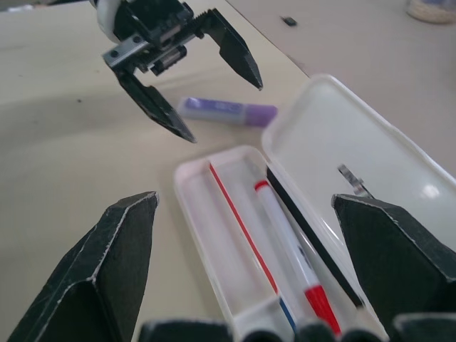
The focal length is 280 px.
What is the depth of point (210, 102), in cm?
31.3
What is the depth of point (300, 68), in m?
0.39
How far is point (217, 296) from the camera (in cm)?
20.1
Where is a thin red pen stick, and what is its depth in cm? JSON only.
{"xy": [244, 231], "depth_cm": 23.0}
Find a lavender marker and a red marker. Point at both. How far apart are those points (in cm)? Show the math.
Lavender marker: at (226, 111), depth ~ 30.8 cm
Red marker: at (291, 255), depth ~ 21.4 cm
Offset across the image ~ 13.8 cm
Depth offset = 30.8 - 21.4 = 9.4 cm
Distance = sqrt(offset across the image**2 + depth offset**2) = sqrt(13.8**2 + 9.4**2) = 16.7 cm
